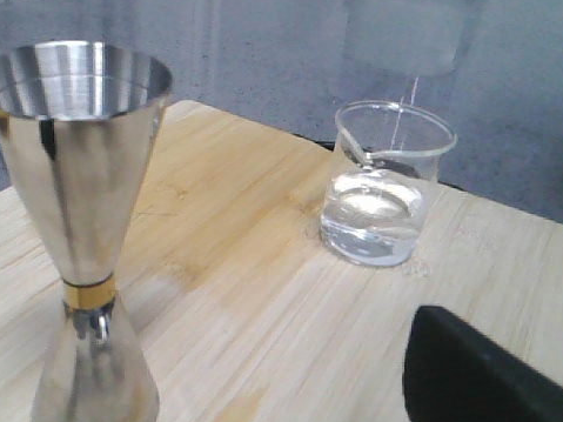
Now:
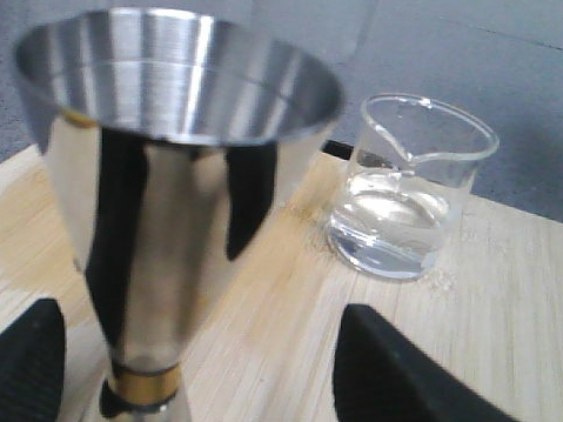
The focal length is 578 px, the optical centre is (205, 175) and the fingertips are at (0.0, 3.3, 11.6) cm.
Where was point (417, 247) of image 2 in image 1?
[389, 236]
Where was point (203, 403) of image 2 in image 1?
[172, 344]
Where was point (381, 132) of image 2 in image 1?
[345, 134]
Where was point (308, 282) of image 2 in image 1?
[291, 262]
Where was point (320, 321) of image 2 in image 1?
[290, 293]
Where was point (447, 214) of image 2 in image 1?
[420, 206]
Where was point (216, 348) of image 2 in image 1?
[195, 306]
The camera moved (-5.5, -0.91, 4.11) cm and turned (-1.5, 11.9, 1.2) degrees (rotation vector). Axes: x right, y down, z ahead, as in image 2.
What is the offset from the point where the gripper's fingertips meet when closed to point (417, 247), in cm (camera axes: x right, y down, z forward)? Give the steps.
Same point in image 1: (389, 236)
Lens distortion: small
Corrected for the turn = (389, 236) rotated by (1.5, -11.9, -1.2) degrees = (264, 216)
Parallax in x = 264 - 417 = -153 px
Pixels from centre = 264 - 205 = 59 px
Depth = (focal length * move right - pixels from centre * move ahead) / parallax = (578 * (-5.5) - 59 * 4.11) / (-153) = (-3179 - 242.49) / (-153) = -3421.49 / (-153) = 22.4 cm
Right of the camera = (x - centre x) * depth / focal length = (417 - 205) * 22.4 / 578 = 8.2 cm
Down from the camera = (y - centre y) * depth / focal length = (247 - 175) * 22.4 / 578 = 2.8 cm
From the fingertips = (right, down, depth) - fingertips = (8.2, 2.8, 22.4) - (0.0, 3.3, 11.6) = (8.2, -0.5, 10.8) cm
If I closed now, would that point be between the fingertips? no
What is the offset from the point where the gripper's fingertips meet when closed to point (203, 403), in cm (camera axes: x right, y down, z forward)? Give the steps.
Same point in image 1: (172, 344)
Lens distortion: small
Corrected for the turn = (172, 344) rotated by (1.5, -11.9, -1.2) degrees = (53, 335)
Parallax in x = 53 - 203 = -150 px
Pixels from centre = 53 - 205 = -152 px
Depth = (focal length * move right - pixels from centre * move ahead) / parallax = (578 * (-5.5) - (-152) * 4.11) / (-150) = (-3179 - (-624.72)) / (-150) = -2554.28 / (-150) = 17.0 cm
Right of the camera = (x - centre x) * depth / focal length = (203 - 205) * 17.0 / 578 = -0.1 cm
Down from the camera = (y - centre y) * depth / focal length = (403 - 175) * 17.0 / 578 = 6.7 cm
From the fingertips = (right, down, depth) - fingertips = (-0.1, 6.7, 17.0) - (0.0, 3.3, 11.6) = (-0.1, 3.4, 5.4) cm
If I closed now, would that point be between the fingertips? no
